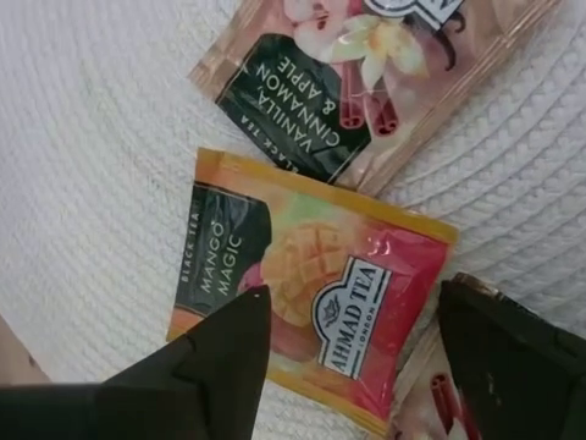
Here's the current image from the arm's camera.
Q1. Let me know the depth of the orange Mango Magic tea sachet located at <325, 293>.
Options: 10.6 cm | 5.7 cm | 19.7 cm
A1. 10.6 cm

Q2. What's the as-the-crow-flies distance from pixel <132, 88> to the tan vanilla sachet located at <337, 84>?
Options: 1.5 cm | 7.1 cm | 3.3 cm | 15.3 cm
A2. 7.1 cm

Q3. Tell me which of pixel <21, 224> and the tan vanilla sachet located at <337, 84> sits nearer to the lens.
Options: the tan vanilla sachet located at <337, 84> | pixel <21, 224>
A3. the tan vanilla sachet located at <337, 84>

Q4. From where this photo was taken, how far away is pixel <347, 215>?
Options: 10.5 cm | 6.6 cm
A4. 10.5 cm

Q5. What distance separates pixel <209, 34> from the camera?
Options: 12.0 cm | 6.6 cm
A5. 12.0 cm

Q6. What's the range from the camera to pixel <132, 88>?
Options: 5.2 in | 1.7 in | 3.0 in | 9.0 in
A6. 5.2 in

